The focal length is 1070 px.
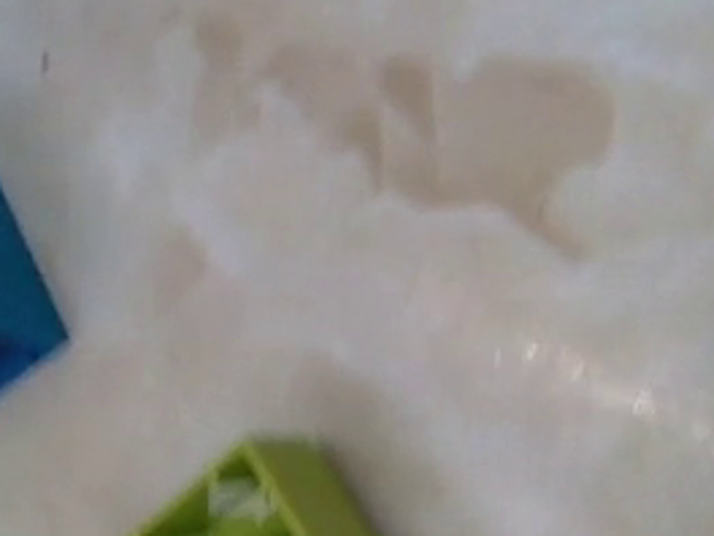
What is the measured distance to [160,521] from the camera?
155 mm

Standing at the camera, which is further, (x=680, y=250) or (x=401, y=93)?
(x=401, y=93)

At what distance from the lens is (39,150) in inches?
8.02

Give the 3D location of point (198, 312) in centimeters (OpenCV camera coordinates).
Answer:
(-2.6, 0.8, 18.5)

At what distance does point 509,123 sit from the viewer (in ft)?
0.544

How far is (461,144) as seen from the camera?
169 mm

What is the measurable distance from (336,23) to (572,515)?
0.290ft

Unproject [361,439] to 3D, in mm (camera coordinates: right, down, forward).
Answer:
(1, 27, 169)

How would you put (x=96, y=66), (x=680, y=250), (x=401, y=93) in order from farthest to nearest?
(x=96, y=66) > (x=401, y=93) > (x=680, y=250)

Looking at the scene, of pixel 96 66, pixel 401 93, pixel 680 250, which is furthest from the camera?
pixel 96 66

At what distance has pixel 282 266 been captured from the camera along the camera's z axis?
17.9 centimetres

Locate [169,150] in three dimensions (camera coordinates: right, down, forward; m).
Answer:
(-0.032, -0.020, 0.192)

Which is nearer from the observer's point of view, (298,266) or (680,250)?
(680,250)

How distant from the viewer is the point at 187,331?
0.606 ft

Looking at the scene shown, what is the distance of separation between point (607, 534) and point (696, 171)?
0.054 metres

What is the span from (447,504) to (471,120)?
0.060 m

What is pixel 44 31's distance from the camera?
0.207 m

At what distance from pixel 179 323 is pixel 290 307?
0.021 m

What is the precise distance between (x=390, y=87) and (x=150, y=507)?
81mm

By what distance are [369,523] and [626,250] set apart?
58 mm

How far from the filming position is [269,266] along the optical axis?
7.09 inches

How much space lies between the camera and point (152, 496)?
183 mm

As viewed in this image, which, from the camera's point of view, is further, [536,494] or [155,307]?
[155,307]
